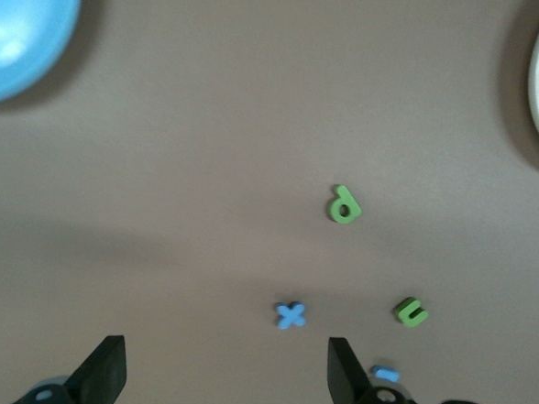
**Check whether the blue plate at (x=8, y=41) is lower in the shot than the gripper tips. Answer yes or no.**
no

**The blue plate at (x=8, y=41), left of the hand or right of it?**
left

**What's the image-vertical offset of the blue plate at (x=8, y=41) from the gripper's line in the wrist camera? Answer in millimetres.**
193 millimetres up

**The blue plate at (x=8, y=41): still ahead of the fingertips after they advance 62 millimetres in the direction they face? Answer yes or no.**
yes

